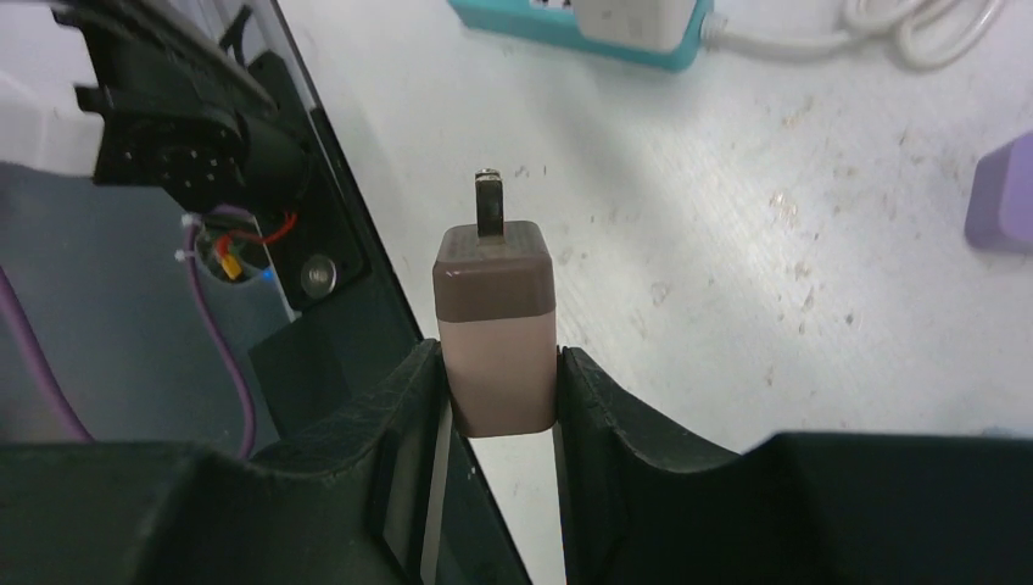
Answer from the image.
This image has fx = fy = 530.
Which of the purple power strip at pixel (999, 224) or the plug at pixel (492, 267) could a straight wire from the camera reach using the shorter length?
The plug.
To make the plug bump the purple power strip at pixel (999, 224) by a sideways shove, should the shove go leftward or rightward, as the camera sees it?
Rightward.
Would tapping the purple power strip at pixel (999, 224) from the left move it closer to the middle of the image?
No.
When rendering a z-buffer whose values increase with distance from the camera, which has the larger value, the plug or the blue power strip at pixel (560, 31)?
The blue power strip.
